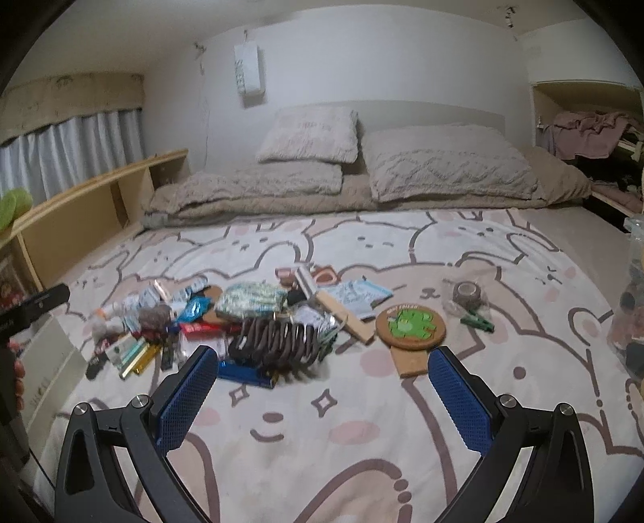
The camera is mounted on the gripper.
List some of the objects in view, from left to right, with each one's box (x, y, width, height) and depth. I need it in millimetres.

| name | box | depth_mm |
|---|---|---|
| yellow tube | [133, 344, 28, 31] | 310 |
| dark brown coiled item | [228, 318, 92, 53] | 263 |
| beige pillow | [257, 106, 101, 57] | 826 |
| beige pillow | [362, 125, 179, 77] | 725 |
| round green dinosaur coaster | [376, 303, 70, 47] | 310 |
| tape roll | [452, 281, 30, 30] | 325 |
| green clip | [460, 311, 35, 22] | 298 |

